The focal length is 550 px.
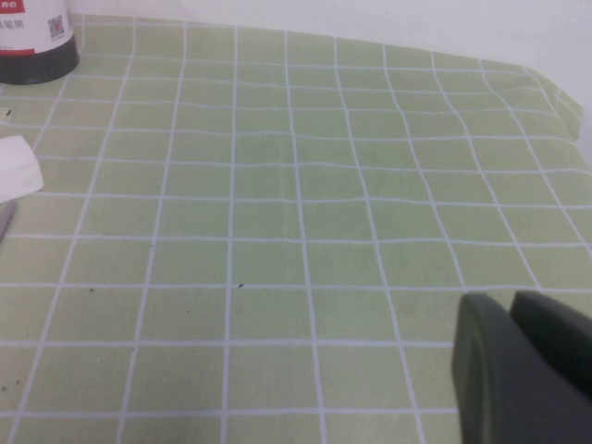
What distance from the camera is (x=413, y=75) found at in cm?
44.5

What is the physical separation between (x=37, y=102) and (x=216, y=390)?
0.811 feet

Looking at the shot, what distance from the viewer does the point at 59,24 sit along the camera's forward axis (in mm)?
375

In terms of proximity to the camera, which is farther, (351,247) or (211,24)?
(211,24)

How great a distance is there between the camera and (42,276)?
263 millimetres

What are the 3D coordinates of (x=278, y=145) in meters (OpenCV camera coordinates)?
(-0.006, -0.054, 0.360)

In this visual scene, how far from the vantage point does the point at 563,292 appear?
288 mm

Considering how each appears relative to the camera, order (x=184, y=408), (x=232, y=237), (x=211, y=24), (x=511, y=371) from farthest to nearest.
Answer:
(x=211, y=24)
(x=232, y=237)
(x=184, y=408)
(x=511, y=371)

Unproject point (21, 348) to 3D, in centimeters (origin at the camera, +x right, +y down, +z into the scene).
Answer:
(-11.1, 5.0, 23.4)

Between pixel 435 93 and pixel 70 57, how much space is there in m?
0.268

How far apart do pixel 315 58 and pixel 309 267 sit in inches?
8.99

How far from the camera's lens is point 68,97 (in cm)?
37.7

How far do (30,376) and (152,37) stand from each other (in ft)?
0.997

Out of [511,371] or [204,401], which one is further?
[204,401]

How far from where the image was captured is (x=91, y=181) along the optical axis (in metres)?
0.317

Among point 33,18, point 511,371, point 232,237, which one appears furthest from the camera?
point 33,18

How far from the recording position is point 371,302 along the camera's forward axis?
27.0 cm

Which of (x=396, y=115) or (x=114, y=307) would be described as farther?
(x=396, y=115)

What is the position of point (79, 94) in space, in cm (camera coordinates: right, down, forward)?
(-14.2, -9.1, 38.0)

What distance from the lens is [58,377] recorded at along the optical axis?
8.85 inches

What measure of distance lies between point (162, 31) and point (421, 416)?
0.357m

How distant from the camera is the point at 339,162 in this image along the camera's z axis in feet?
1.157

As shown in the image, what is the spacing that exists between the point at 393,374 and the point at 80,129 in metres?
0.243
